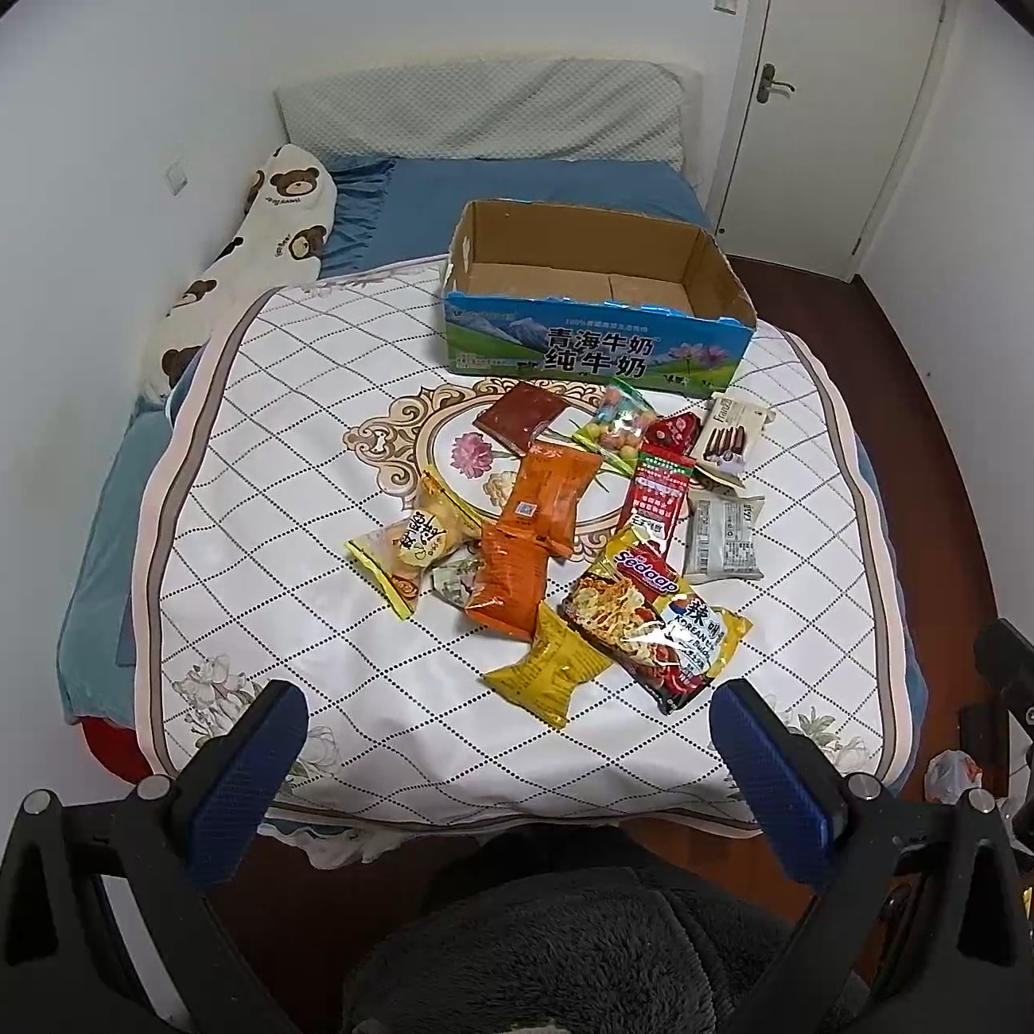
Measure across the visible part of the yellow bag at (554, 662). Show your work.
Physical span ~ 6.5 cm
Edges: (520, 705), (577, 633)
Span in the image = sqrt((577 - 520)**2 + (705 - 633)**2) = 92 px
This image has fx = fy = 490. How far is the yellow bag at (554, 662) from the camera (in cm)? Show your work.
Depth = focal length * physical span / span in the image = 490 * 6.5 / 92 = 34.6 cm
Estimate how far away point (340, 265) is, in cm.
113.1
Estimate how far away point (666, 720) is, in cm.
32.9
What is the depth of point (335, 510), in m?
0.385
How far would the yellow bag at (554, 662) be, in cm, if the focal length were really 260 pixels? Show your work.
Depth = focal length * physical span / span in the image = 260 * 6.5 / 92 = 18.4 cm
